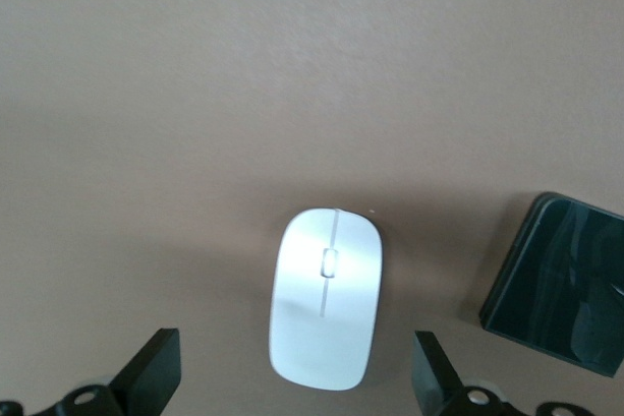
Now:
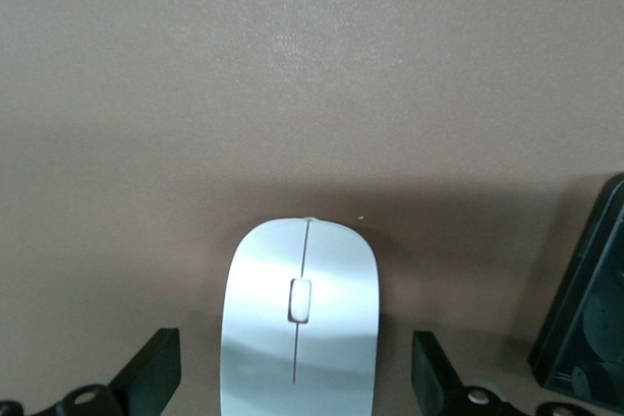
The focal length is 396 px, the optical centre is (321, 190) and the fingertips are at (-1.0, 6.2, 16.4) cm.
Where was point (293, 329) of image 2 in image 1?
[323, 282]
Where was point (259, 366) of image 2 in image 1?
[298, 310]
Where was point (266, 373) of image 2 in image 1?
[303, 315]
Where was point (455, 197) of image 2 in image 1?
[436, 201]
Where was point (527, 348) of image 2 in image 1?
[479, 306]
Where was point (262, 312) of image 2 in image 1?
[303, 273]
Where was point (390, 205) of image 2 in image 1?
[392, 204]
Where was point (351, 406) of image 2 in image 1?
[358, 342]
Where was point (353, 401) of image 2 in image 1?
[360, 336]
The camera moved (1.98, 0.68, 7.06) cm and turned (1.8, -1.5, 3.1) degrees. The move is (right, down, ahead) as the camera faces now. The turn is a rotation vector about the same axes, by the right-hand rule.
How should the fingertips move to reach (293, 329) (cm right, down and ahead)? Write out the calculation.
Match in image 1: (323, 282)
Lens distortion: small
Corrected for the turn = (323, 282) rotated by (-1.8, 1.5, -3.1) degrees = (339, 295)
Disparity in x = 339 − 293 = 46 px
Pixels from centre = 339 − 321 = 18 px
Depth = (focal length × move right − pixels from centre × move ahead) ÷ disparity = (396 × 1.98 − 18 × 7.06) ÷ 46 = (784.08 − 127.08) ÷ 46 = 657 ÷ 46 = 14.3 cm
Right of the camera = (x − centre x) × depth ÷ focal length = (293 − 321) × 14.3 ÷ 396 = -1.0 cm
Down from the camera = (y − centre y) × depth ÷ focal length = (329 − 190) × 14.3 ÷ 396 = 5.0 cm
From the fingertips = (right, down, depth) − fingertips = (-1.0, 5.0, 14.3) − (-1.0, 6.2, 16.4) = (0.0, -1.2, -2.1) cm
Would closing now pinch that exact spot? maybe
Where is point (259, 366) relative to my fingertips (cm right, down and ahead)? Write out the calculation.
Match in image 1: (298, 310)
Lens distortion: small
Corrected for the turn = (298, 310) rotated by (-1.8, 1.5, -3.1) degrees = (315, 324)
Disparity in x = 315 − 259 = 56 px
Pixels from centre = 315 − 321 = -6 px
Depth = (focal length × move right − pixels from centre × move ahead) ÷ disparity = (396 × 1.98 − (-6) × 7.06) ÷ 56 = (784.08 − (-42.36)) ÷ 56 = 826.44 ÷ 56 = 14.8 cm
Right of the camera = (x − centre x) × depth ÷ focal length = (259 − 321) × 14.8 ÷ 396 = -2.3 cm
Down from the camera = (y − centre y) × depth ÷ focal length = (366 − 190) × 14.8 ÷ 396 = 6.6 cm
From the fingertips = (right, down, depth) − fingertips = (-2.3, 6.6, 14.8) − (-1.0, 6.2, 16.4) = (-1.3, 0.4, -1.6) cm
Would closing now pinch that exact spot? yes
